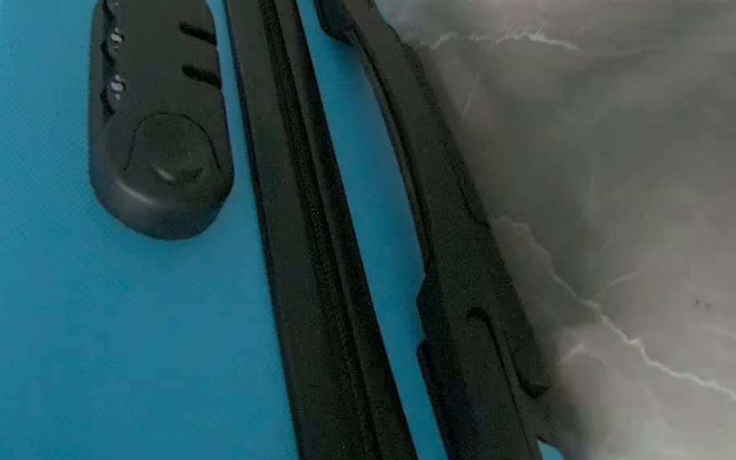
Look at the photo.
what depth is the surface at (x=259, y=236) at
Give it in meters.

0.149 meters.

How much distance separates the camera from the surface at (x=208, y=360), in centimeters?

12.3 centimeters.

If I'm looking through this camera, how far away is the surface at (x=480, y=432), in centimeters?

14.4 centimeters.

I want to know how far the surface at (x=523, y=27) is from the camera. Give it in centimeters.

23.4 centimeters.

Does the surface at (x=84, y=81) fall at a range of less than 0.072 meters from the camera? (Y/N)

N.

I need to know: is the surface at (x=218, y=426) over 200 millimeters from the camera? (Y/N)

N.

